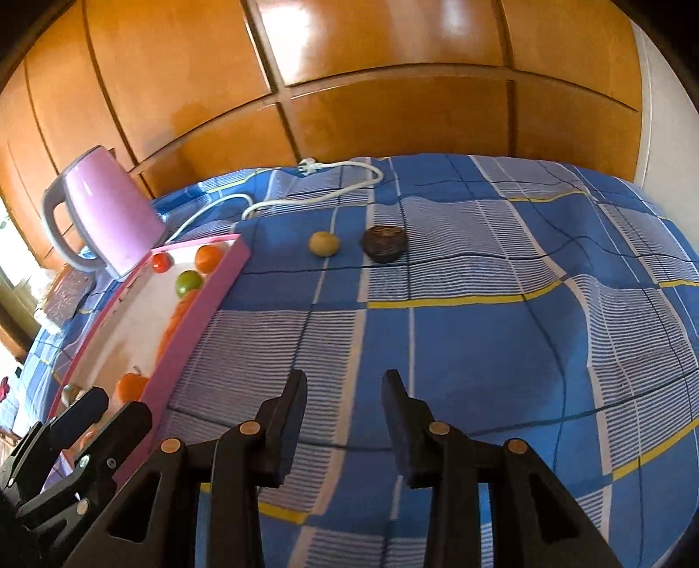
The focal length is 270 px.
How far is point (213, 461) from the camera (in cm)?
6.3
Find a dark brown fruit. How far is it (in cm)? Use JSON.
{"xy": [385, 243], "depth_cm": 22.9}
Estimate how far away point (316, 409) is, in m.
0.157
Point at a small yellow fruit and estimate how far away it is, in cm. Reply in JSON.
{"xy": [324, 244], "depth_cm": 25.1}
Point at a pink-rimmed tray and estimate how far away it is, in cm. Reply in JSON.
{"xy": [210, 302], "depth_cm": 23.0}
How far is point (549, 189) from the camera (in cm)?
26.4
